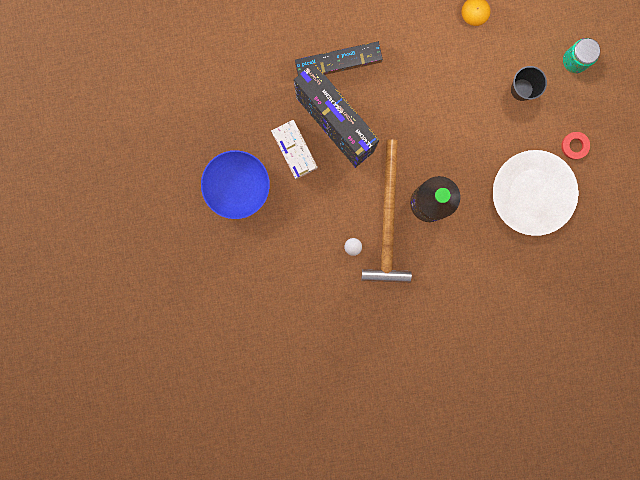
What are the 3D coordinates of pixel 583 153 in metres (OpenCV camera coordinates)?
(0.592, -0.194, 2.812)

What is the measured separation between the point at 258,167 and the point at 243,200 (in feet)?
0.272

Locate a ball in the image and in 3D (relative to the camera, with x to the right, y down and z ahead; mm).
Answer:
[353, 246], at (75, 14, 2787)

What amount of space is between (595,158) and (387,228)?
49.9 cm

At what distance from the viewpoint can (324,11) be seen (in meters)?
2.838

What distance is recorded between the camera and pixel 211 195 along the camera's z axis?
9.232ft

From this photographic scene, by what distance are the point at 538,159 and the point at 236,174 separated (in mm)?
681

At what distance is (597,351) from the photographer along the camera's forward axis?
111.10 inches

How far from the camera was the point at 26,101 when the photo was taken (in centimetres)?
283.5

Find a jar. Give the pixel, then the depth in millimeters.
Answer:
(581, 55), 2705 millimeters

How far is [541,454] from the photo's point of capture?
281.7cm

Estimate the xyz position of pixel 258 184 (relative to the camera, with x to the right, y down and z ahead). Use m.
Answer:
(-0.139, -0.125, 2.821)

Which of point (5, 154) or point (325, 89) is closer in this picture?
point (325, 89)

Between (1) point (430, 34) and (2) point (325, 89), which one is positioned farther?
(1) point (430, 34)

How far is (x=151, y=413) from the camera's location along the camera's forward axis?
2820 millimetres

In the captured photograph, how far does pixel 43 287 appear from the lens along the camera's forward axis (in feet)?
9.272

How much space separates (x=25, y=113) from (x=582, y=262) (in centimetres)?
130.4

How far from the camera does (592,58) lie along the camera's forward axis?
8.874 ft
